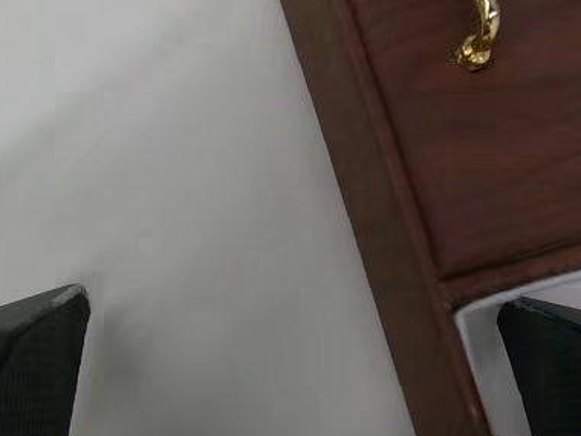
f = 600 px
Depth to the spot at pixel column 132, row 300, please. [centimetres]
10.8cm
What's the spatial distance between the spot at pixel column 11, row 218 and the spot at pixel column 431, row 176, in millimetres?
77mm
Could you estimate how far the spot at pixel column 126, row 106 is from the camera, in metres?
0.122m
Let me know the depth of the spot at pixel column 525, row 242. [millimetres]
93mm
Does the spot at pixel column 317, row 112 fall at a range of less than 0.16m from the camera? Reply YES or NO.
YES
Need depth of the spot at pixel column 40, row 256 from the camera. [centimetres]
10.9cm
